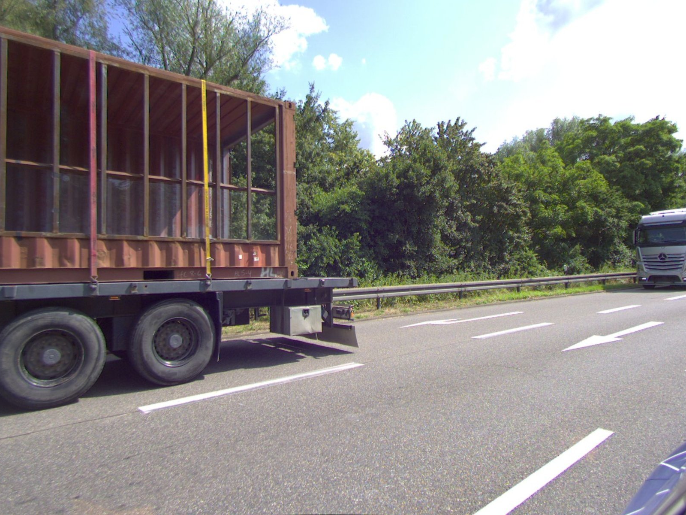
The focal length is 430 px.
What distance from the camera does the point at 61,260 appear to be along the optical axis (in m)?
4.51

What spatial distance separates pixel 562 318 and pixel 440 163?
9393mm

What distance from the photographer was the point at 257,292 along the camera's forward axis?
6.55 meters

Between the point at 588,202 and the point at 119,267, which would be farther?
the point at 588,202

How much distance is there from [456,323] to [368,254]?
6.74m

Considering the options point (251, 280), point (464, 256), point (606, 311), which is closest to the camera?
point (251, 280)

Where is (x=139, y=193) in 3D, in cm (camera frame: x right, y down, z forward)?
(-351, -106, 725)

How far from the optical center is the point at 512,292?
17.5 meters

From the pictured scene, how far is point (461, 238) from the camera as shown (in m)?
20.8

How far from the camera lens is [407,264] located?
1793 cm

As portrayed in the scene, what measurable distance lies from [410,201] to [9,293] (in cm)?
1521

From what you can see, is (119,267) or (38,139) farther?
(38,139)

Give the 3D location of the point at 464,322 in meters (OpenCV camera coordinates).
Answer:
(2.92, 1.51, 10.35)

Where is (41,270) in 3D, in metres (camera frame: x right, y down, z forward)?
(-3.18, 0.13, 4.42)

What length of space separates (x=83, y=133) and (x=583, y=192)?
32754mm

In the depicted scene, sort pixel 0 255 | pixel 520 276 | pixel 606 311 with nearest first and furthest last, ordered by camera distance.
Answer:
pixel 0 255, pixel 606 311, pixel 520 276

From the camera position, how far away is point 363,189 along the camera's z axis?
792 inches

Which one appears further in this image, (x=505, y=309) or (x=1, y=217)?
(x=505, y=309)

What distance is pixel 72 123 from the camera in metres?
4.59

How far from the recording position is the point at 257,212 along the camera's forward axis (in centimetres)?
599

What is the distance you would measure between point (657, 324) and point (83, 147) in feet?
38.5

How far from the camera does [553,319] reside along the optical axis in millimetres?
10614

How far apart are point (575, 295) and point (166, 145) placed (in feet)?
55.5
